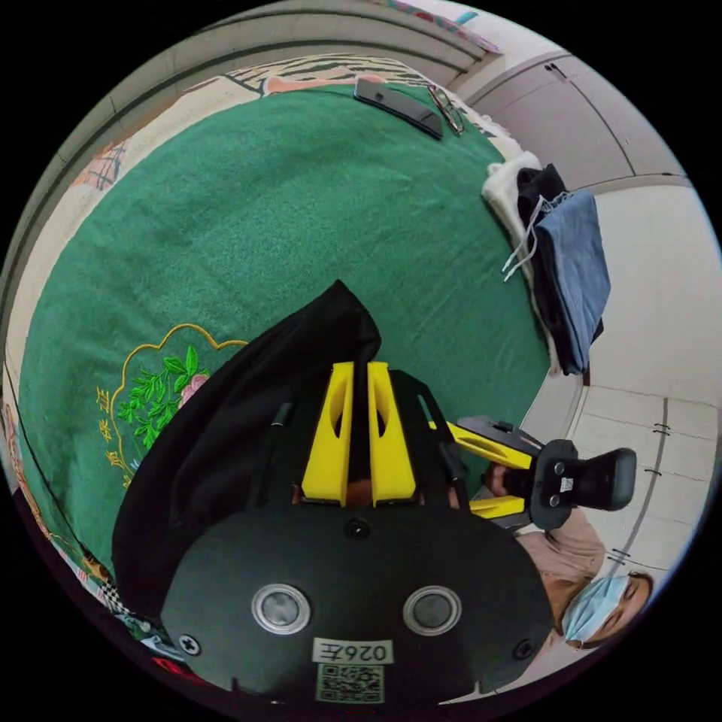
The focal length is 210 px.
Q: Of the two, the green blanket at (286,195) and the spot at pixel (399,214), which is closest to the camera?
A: green blanket at (286,195)
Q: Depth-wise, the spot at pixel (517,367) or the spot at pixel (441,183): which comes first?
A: spot at pixel (441,183)
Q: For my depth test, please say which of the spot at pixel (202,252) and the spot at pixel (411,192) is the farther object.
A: spot at pixel (411,192)
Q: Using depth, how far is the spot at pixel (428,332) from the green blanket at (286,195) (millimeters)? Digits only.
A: 234
